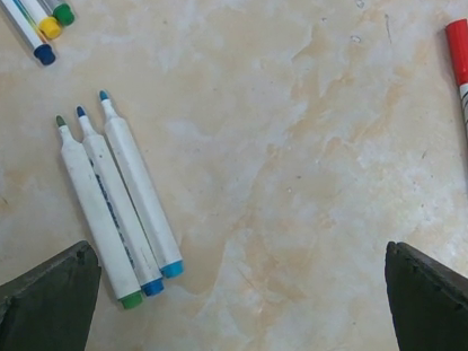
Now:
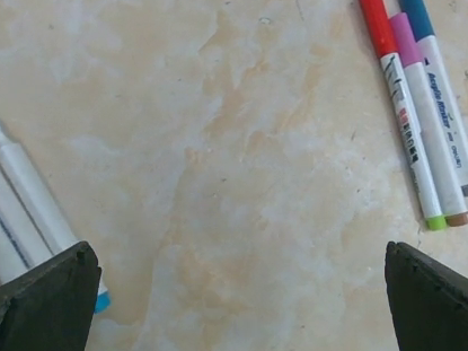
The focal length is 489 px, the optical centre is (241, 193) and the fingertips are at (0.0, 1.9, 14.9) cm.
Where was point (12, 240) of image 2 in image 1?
[108, 202]
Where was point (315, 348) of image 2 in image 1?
[363, 344]
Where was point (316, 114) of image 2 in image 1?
[392, 129]
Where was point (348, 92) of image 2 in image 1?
[425, 113]
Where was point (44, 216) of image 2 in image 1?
[138, 184]
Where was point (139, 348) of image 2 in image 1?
[202, 316]
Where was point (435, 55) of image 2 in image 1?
out of view
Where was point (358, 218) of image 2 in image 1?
[418, 231]
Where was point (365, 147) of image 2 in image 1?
[435, 166]
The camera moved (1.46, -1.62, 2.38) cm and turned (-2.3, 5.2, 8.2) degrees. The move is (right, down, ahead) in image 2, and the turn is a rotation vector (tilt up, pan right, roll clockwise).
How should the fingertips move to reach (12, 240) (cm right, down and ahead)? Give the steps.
In image 1: (108, 202)
Lens distortion: small
Corrected for the turn = (108, 202) rotated by (2.3, -5.2, -8.2) degrees = (61, 205)
Disparity in x = 61 - 12 = 49 px
Pixels from centre = 61 - 241 = -180 px
Depth = (focal length · move right - pixels from centre · move ahead) / disparity = (489 · 1.46 - (-180) · 2.38) / 49 = (713.94 - (-428.4)) / 49 = 1142.34 / 49 = 23.3 cm
Right of the camera = (x - centre x) · depth / focal length = (12 - 241) · 23.3 / 489 = -10.9 cm
Down from the camera = (y - centre y) · depth / focal length = (240 - 193) · 23.3 / 489 = 2.2 cm
From the fingertips = (right, down, depth) - fingertips = (-10.9, 2.2, 23.3) - (0.0, 1.9, 14.9) = (-10.9, 0.3, 8.4) cm
Between the fingers? no
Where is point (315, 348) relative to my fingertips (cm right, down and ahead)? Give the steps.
In image 1: (363, 344)
Lens distortion: small
Corrected for the turn = (363, 344) rotated by (2.3, -5.2, -8.2) degrees = (334, 305)
Disparity in y = 305 - 348 = -43 px
Pixels from centre = 305 - 193 = 112 px
Depth = (focal length · move down - pixels from centre · move ahead) / disparity = (489 · (-1.62) - 112 · 2.38) / (-43) = (-792.18 - 266.56) / (-43) = -1058.74 / (-43) = 24.6 cm
Right of the camera = (x - centre x) · depth / focal length = (315 - 241) · 24.6 / 489 = 3.7 cm
Down from the camera = (y - centre y) · depth / focal length = (348 - 193) · 24.6 / 489 = 7.8 cm
From the fingertips = (right, down, depth) - fingertips = (3.7, 7.8, 24.6) - (0.0, 1.9, 14.9) = (3.7, 5.9, 9.7) cm
Between the fingers? no
